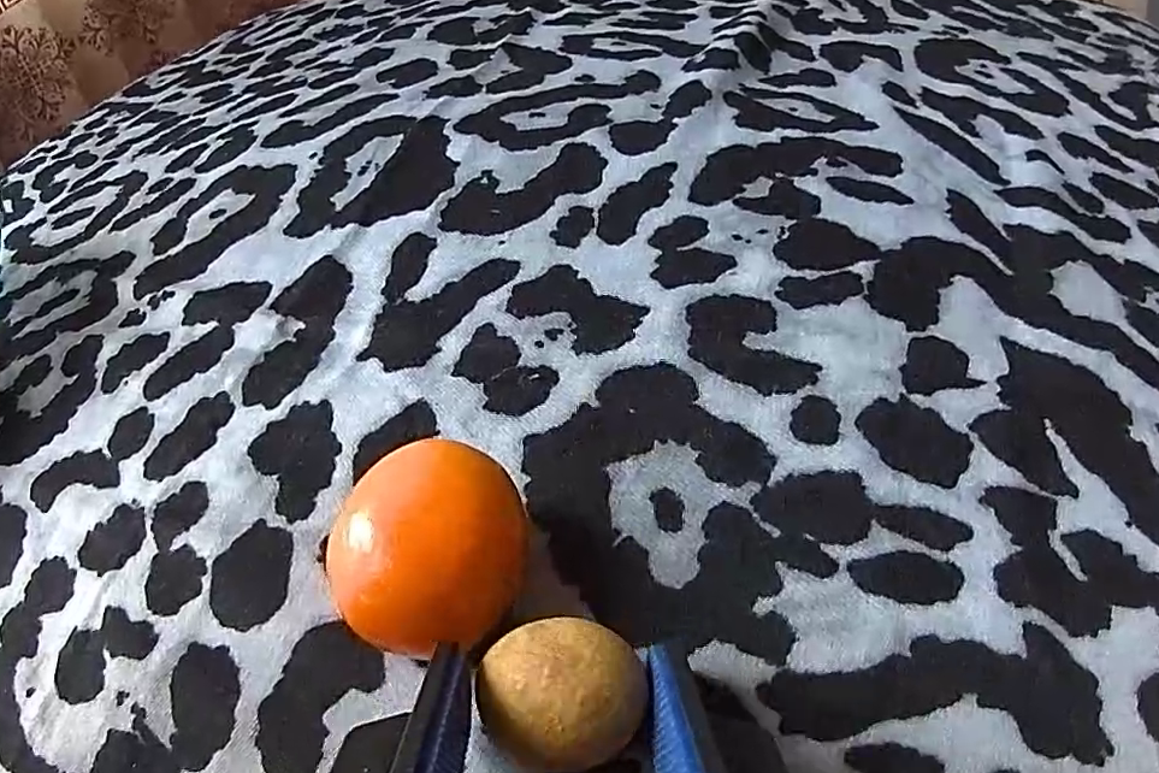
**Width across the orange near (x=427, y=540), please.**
about 3.6cm

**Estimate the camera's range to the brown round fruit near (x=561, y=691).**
about 10.9cm

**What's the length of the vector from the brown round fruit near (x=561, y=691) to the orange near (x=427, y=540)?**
about 3.4cm

